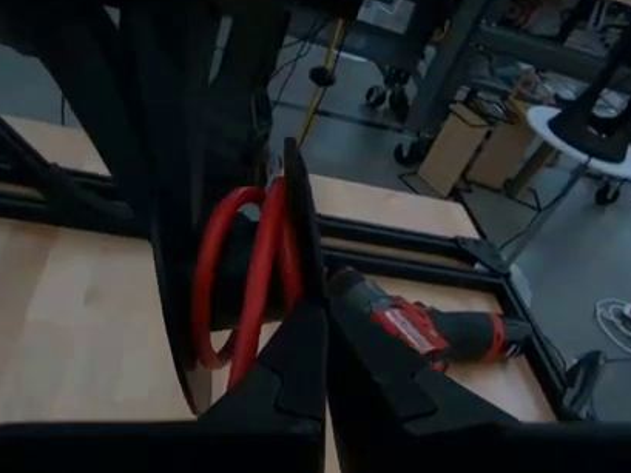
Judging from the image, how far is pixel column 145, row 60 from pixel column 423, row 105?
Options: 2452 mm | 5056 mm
2452 mm

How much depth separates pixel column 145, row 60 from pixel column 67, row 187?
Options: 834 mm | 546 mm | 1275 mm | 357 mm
357 mm

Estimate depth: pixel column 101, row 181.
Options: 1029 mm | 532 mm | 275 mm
532 mm

